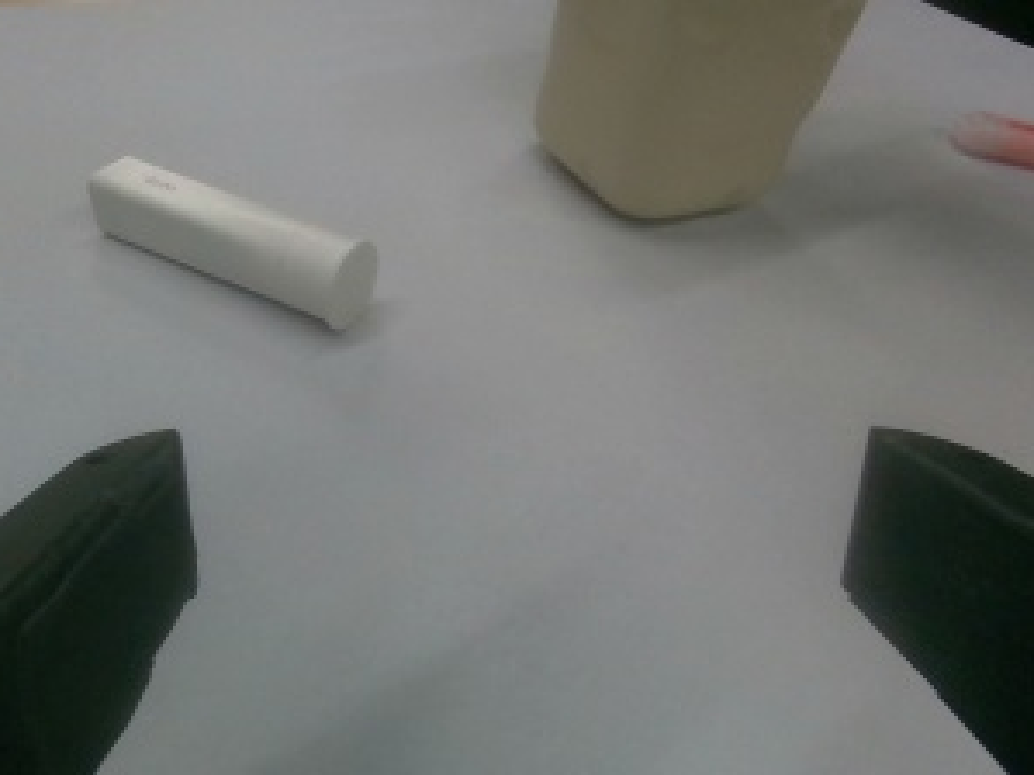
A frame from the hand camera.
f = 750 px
Q1. To set a sponge in the same half of the image as the cup, should the robot put it in the left or right half?
A1. right

Q2. Viewed upside down, would the cup look higher in the photo than the white cylinder located at (x=233, y=243)?
A2. no

Q3. Which piece, right or left, would the white cylinder located at (x=233, y=243) land in if the picture were sliced top to bottom at a point between the cup and the white cylinder located at (x=233, y=243)?
A3. left

Q4. With 12 o'clock as straight ahead, which is closer to the direction of the white cylinder located at (x=233, y=243) for a viewer at the camera looking where it looks: 9 o'clock or 3 o'clock?
A4. 9 o'clock

